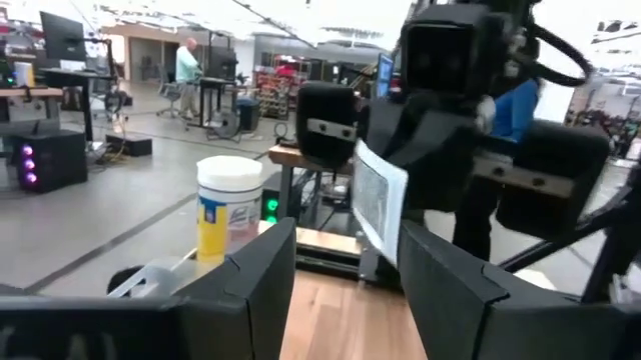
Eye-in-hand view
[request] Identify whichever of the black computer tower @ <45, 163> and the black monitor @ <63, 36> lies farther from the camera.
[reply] The black monitor.
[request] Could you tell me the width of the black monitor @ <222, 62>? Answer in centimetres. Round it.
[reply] ~47 cm.
